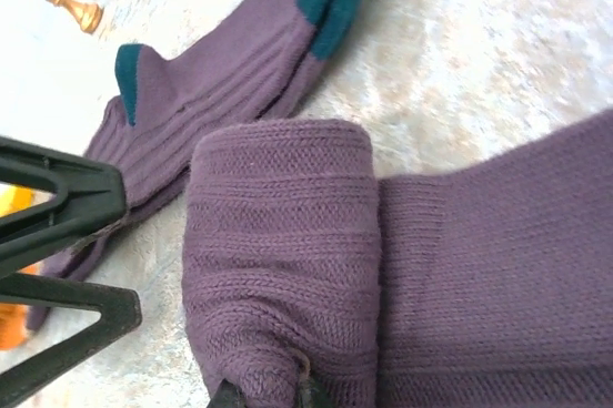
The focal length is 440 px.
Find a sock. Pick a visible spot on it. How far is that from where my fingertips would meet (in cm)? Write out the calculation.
Where the fingertips would meet: at (271, 396), depth ≈ 9.5 cm
Sock: at (281, 240), depth ≈ 9.7 cm
Forward = object depth − fingertip depth = 9.7 − 9.5 = 0.2 cm
Right of the fingertips ≈ 0.2 cm
Down from the fingertips ≈ -3.4 cm
Total distance = √(forward² + right² + down²) = √(0.2² + 0.2² + (-3.4)²) = 3.4 cm
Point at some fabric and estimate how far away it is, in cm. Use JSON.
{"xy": [483, 400], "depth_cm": 9.0}
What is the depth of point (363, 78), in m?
0.143
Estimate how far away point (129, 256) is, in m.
0.222
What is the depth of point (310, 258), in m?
0.095
